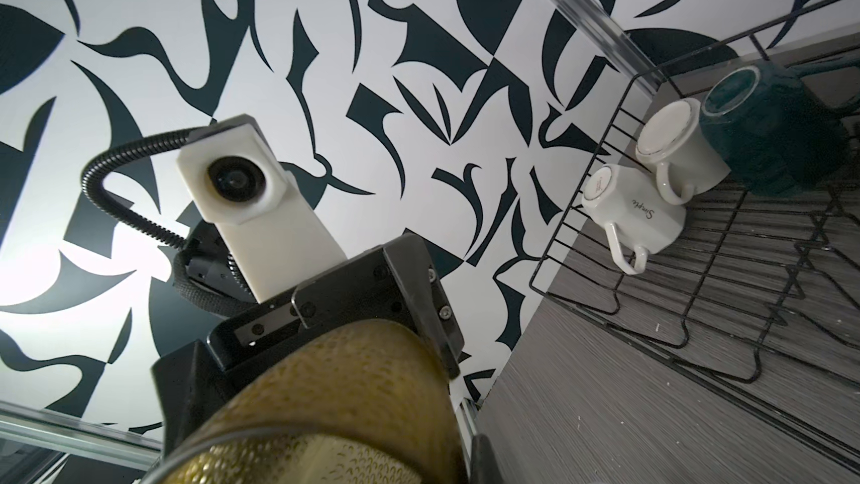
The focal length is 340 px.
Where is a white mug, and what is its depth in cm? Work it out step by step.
Pixel: (641, 222)
Endpoints: (590, 176), (663, 249)
Span in pixels = sqrt((663 - 590)^2 + (249 - 176)^2) = 103 px
True span ≈ 12.3 cm
Distance from the camera = focal length * true span / span in pixels = 340 * 12.3 / 103 = 40.6 cm
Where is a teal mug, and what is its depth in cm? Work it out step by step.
Pixel: (771, 128)
Endpoints: (790, 67), (794, 193)
Span in pixels = sqrt((794 - 790)^2 + (193 - 67)^2) = 126 px
True span ≈ 10.9 cm
Distance from the camera = focal length * true span / span in pixels = 340 * 10.9 / 126 = 29.4 cm
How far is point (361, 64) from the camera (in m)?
0.54
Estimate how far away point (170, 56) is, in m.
0.48
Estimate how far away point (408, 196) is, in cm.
60.3
